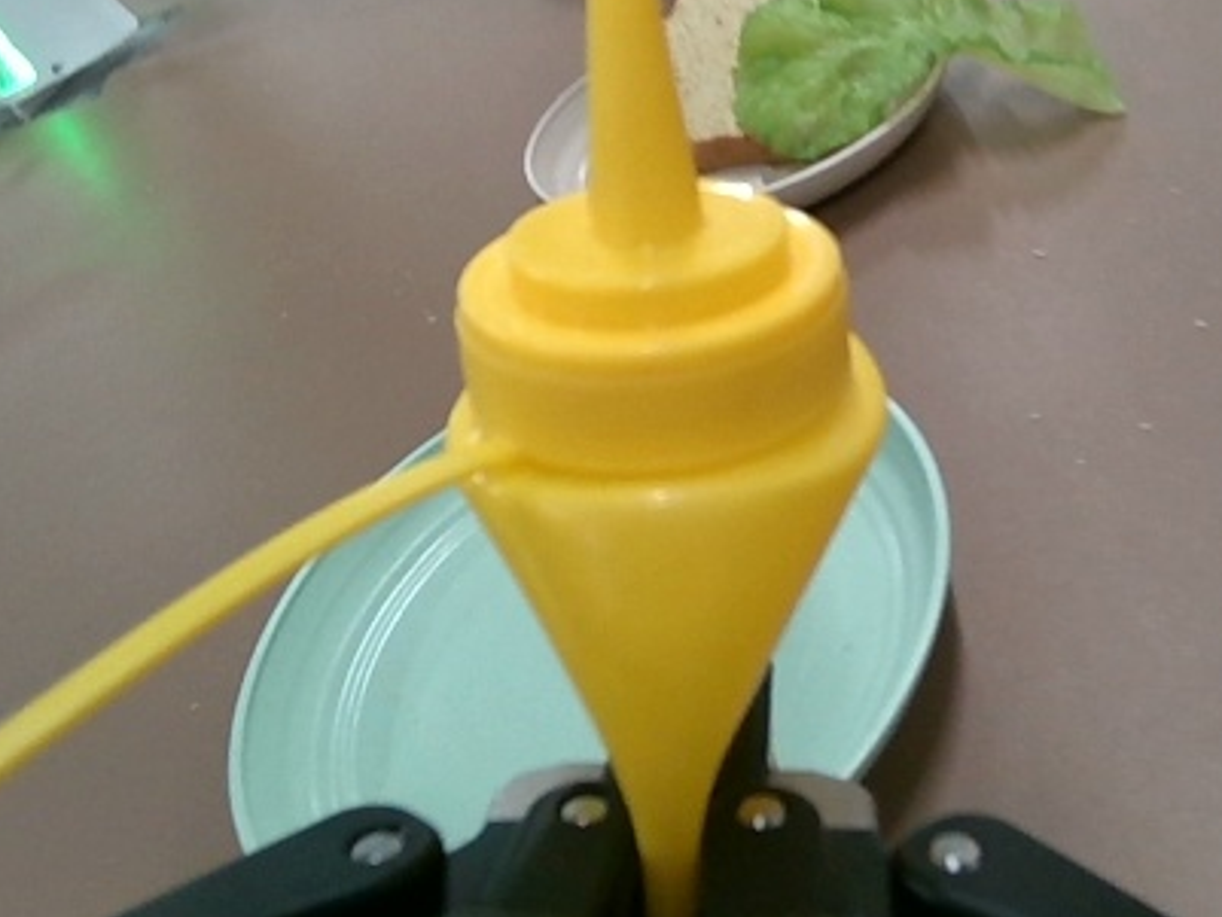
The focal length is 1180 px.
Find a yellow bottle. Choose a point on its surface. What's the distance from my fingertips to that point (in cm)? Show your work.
Where the fingertips would meet: pixel (709, 727), depth ≈ 16.4 cm
Yellow bottle: pixel (668, 415), depth ≈ 10.7 cm
Forward = object depth − fingertip depth = 10.7 − 16.4 = -5.7 cm
Right of the fingertips ≈ 0.0 cm
Down from the fingertips ≈ -4.9 cm
Distance = √(forward² + right² + down²) = √((-5.7)² + 0.0² + (-4.9)²) = 7.5 cm
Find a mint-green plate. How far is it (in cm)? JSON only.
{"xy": [403, 680], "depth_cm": 33.4}
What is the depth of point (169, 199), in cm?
69.7
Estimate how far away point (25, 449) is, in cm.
51.1
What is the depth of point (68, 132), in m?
0.866
